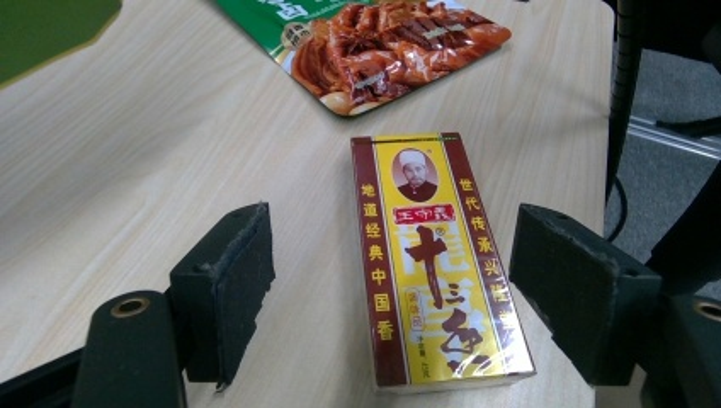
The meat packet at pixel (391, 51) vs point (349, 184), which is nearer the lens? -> point (349, 184)
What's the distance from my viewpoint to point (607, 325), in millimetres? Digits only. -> 69
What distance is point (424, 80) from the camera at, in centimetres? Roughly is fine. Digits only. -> 24
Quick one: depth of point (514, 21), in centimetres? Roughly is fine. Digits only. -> 30
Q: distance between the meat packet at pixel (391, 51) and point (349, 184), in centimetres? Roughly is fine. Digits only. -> 11
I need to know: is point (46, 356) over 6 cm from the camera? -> yes
